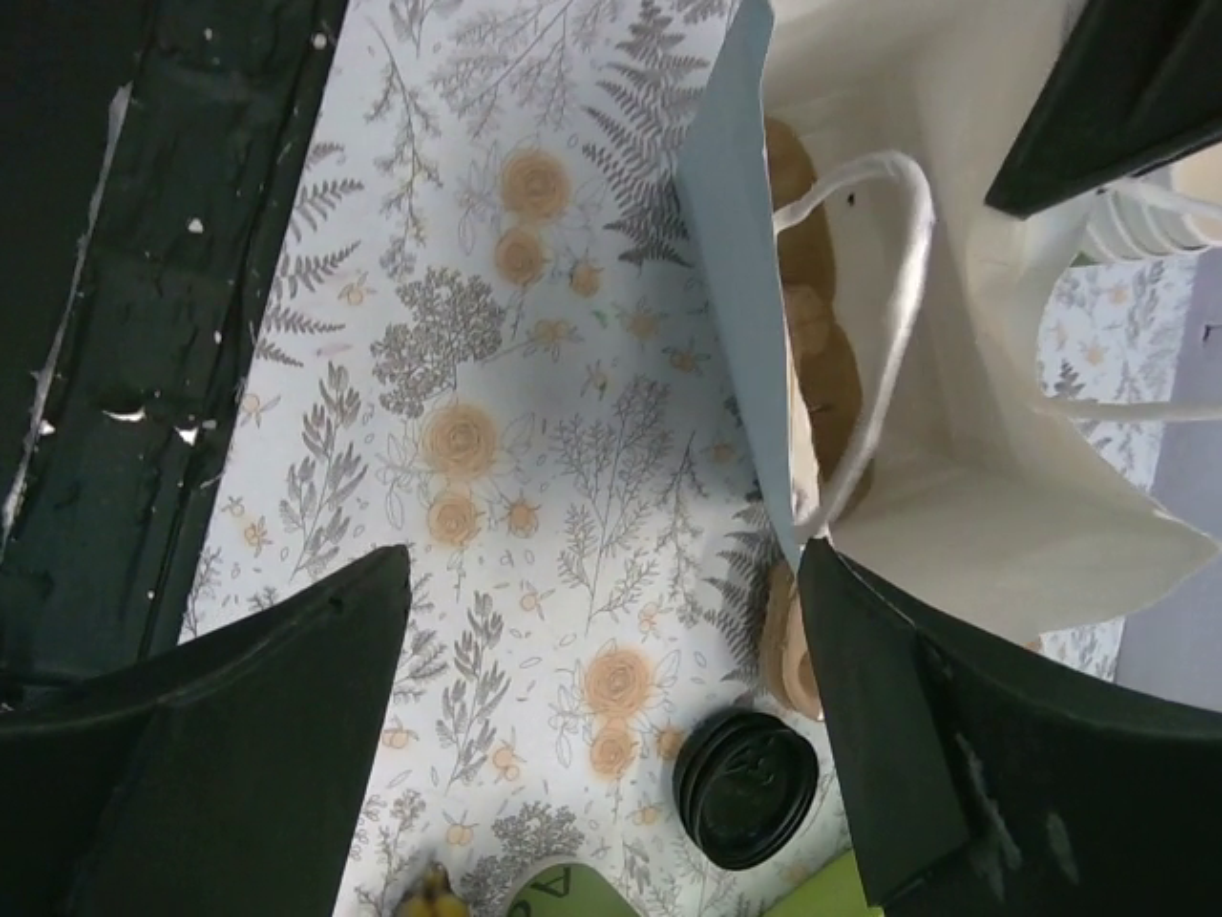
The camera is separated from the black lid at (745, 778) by 46 cm.
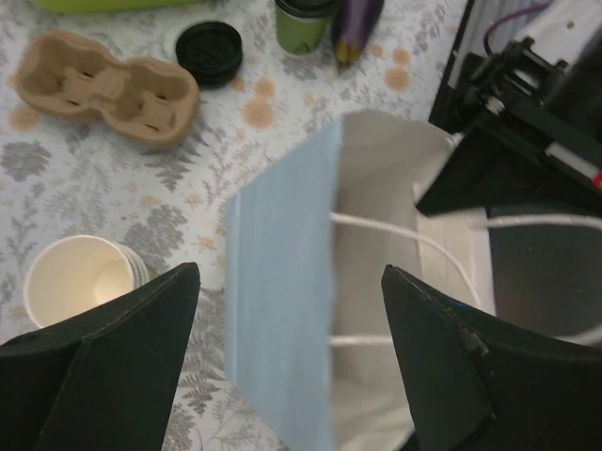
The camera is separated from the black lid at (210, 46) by 51 cm.
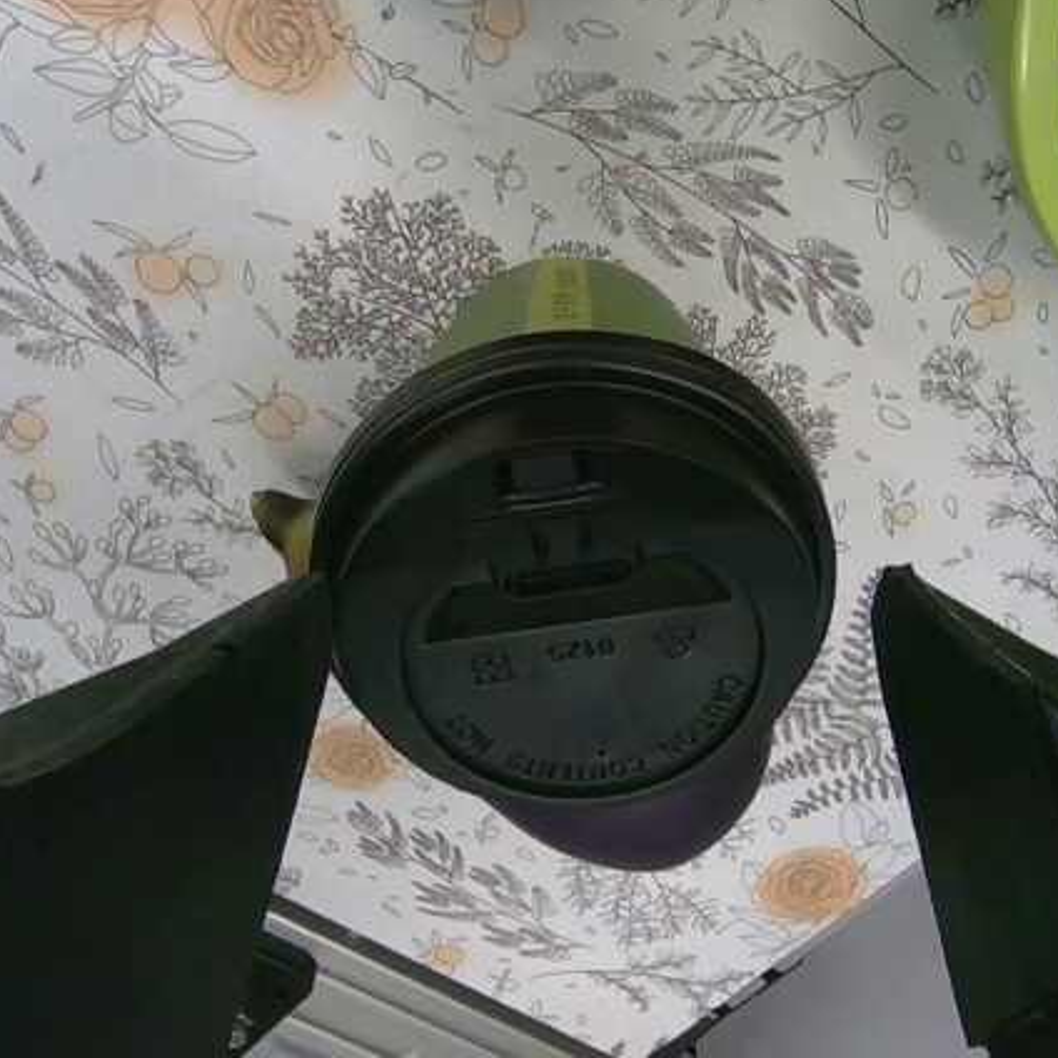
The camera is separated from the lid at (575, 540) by 14 cm.
